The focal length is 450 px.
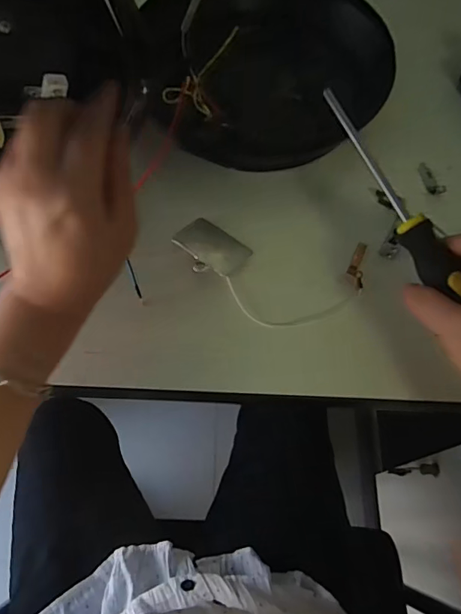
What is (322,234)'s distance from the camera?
42.5cm

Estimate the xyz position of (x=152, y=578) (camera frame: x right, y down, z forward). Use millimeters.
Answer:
(-81, 280, 427)

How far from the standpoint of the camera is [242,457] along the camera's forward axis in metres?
0.600

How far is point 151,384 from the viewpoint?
1.196 ft

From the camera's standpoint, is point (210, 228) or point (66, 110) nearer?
point (66, 110)

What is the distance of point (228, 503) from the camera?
0.548 meters

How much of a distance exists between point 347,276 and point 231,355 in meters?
0.122

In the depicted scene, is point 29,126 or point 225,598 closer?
point 29,126

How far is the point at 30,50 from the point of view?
0.289 meters

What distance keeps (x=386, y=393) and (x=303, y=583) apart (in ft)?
0.760

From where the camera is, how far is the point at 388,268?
1.307 feet

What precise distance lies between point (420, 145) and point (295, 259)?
0.596 feet

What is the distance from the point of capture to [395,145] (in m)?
0.475

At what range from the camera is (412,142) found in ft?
1.566

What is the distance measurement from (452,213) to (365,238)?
0.082 m

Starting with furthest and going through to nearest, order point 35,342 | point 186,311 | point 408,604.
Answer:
point 408,604, point 186,311, point 35,342

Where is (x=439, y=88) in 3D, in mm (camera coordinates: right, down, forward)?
(213, -221, 513)

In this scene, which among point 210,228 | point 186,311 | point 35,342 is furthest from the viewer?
point 210,228

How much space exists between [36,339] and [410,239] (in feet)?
0.816

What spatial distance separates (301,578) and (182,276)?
0.332m

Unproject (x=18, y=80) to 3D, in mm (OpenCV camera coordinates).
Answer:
(-139, -144, 296)

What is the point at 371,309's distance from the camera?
37.8 cm

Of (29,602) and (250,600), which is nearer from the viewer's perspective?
(250,600)
